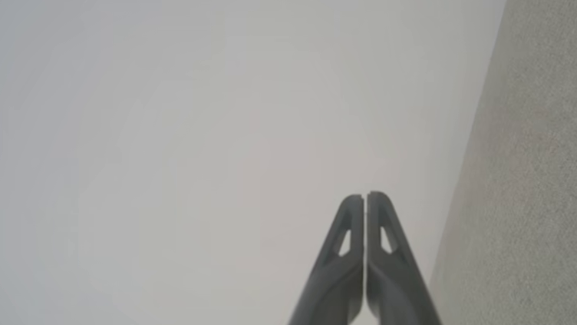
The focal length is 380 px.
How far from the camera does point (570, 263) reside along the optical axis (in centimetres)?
19.6

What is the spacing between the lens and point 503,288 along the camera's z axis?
11.22 inches

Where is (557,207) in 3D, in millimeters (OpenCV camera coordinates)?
(165, 29, 210)

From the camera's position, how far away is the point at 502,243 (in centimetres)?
29.2

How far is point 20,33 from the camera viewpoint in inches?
19.17

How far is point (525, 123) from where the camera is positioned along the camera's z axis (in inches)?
10.11

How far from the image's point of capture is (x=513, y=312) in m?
0.27

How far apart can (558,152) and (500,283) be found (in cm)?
13.4

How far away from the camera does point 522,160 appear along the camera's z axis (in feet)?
0.85

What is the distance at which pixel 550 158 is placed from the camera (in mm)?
219

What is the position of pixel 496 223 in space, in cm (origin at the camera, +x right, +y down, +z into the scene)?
(18.0, 5.4, 30.8)

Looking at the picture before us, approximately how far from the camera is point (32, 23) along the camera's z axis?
480mm

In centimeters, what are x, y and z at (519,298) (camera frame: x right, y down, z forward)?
(16.9, 10.1, 26.0)
